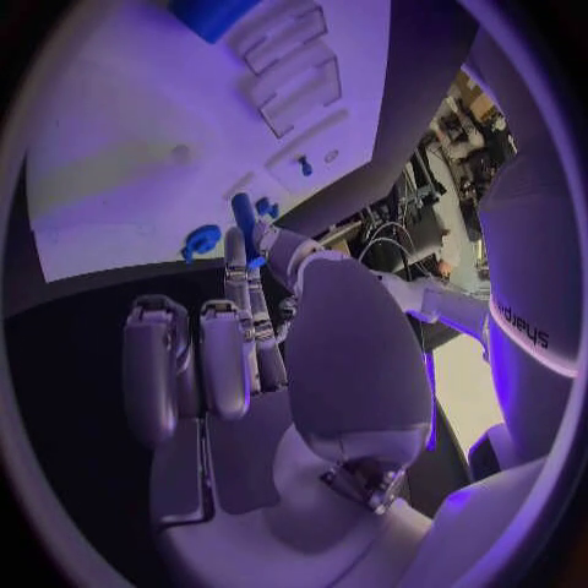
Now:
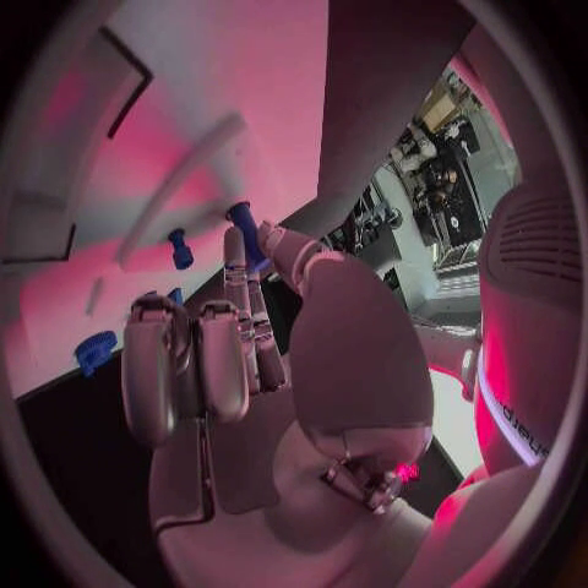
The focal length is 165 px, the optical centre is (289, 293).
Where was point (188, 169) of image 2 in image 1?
[322, 128]
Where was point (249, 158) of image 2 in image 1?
[344, 130]
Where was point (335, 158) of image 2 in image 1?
[384, 136]
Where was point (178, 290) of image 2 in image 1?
[277, 206]
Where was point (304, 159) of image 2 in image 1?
[367, 135]
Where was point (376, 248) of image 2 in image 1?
[419, 230]
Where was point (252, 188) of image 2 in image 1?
[340, 146]
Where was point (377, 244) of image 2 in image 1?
[420, 227]
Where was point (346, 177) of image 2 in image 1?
[391, 150]
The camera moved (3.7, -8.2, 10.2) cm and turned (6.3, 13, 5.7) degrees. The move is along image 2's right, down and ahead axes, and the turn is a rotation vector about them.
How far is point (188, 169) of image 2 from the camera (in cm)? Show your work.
Same point in image 1: (322, 128)
Lens distortion: too large to triangulate
Depth ≈ 6.3 cm
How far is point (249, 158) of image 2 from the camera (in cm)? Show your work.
Same point in image 1: (344, 130)
Lens distortion: too large to triangulate
Depth ≈ 8.7 cm
